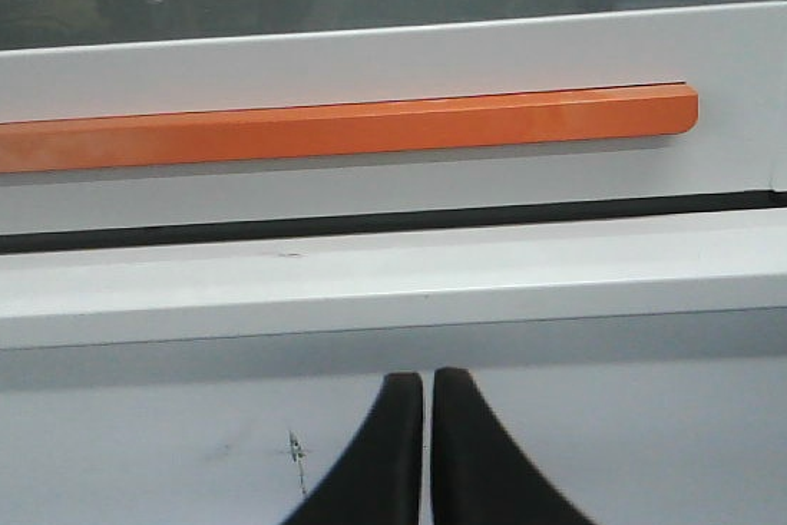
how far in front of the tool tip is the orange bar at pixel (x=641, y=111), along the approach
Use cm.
about 27.1 centimetres
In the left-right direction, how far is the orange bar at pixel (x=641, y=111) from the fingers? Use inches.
right: 4.6 inches
